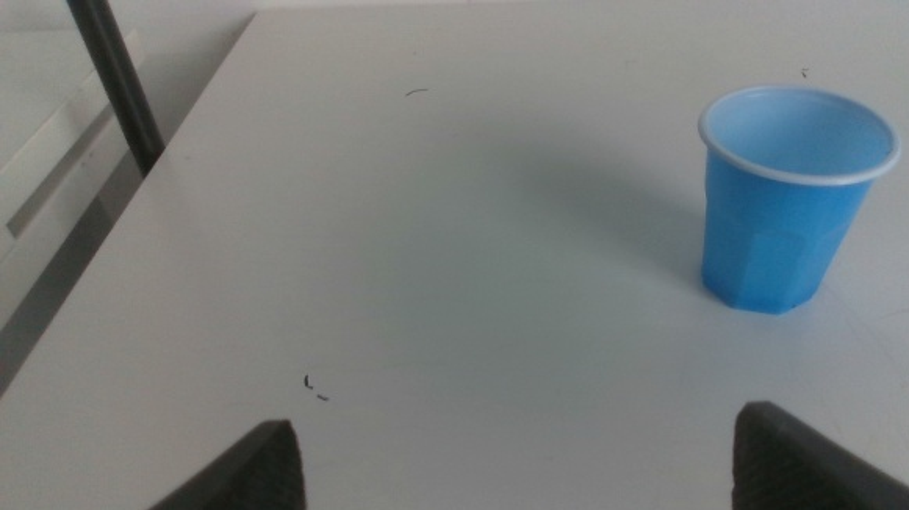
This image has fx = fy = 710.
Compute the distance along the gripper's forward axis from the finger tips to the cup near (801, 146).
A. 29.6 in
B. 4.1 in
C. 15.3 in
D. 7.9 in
D

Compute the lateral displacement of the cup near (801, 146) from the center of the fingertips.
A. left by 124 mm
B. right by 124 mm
B

